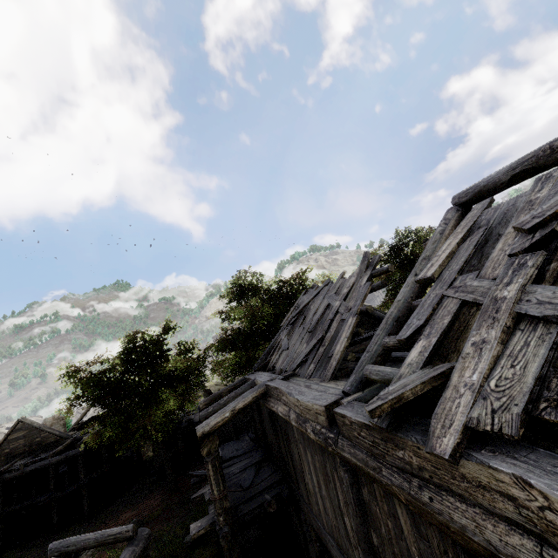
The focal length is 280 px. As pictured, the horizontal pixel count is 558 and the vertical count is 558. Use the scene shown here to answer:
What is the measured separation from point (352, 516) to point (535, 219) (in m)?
4.97

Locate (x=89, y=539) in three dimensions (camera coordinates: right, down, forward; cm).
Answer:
(-605, 830, 890)

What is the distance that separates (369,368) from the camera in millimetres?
4293

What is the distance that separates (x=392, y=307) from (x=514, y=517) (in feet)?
12.9

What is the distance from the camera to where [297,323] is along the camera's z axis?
12.2m

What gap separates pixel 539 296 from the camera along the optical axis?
107 inches

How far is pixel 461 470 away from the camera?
2314mm

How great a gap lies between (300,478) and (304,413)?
2751 mm

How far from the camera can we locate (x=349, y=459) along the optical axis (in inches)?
163

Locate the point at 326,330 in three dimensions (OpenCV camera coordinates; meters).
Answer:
(1.52, 1.65, 8.90)

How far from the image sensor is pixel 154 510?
17.2 meters

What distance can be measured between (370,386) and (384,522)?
1.79 meters

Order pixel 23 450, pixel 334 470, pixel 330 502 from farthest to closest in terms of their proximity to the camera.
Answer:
pixel 23 450 → pixel 330 502 → pixel 334 470

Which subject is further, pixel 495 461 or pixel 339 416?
pixel 339 416

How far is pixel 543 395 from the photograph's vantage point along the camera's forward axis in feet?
6.95

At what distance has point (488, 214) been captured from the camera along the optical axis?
503 centimetres

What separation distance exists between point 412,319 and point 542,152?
3.88m

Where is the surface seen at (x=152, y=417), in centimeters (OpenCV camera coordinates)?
(-747, 813, 1642)

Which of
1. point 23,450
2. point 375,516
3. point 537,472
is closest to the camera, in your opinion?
point 537,472

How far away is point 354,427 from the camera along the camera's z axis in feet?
12.9

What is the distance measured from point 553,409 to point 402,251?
27.6 metres

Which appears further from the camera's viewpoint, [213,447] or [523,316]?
[213,447]

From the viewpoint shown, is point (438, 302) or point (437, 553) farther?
point (438, 302)
